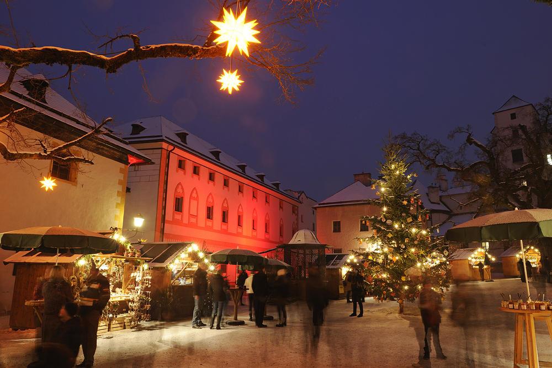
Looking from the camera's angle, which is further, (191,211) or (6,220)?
(191,211)

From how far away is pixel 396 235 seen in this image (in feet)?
54.1

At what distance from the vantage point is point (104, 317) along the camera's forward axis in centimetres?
1195

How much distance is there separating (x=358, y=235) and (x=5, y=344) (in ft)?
121

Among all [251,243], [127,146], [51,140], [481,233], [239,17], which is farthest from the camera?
[251,243]

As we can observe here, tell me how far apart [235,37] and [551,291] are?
74.9ft

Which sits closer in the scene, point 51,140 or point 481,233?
point 481,233

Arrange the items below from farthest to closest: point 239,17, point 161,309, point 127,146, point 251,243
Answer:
point 251,243
point 127,146
point 161,309
point 239,17

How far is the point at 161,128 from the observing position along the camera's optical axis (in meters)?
31.2

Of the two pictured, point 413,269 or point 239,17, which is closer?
point 239,17

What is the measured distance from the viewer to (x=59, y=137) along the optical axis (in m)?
17.8

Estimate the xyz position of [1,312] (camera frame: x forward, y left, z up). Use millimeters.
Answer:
(14797, 10116, -4738)

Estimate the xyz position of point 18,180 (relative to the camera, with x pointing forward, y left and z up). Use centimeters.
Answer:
(1591, 1020, 13)

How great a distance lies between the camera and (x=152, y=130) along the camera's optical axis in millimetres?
31234

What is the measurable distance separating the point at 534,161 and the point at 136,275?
863 inches

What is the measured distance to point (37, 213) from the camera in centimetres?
1666

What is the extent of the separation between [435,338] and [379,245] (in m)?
8.84

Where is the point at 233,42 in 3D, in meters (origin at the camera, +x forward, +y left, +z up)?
(4.78, 0.50, 1.69)

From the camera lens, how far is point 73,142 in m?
9.17

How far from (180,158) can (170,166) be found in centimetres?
168

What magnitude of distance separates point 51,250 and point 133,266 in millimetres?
3728

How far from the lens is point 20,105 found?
49.7 feet

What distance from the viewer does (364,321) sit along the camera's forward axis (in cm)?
1409
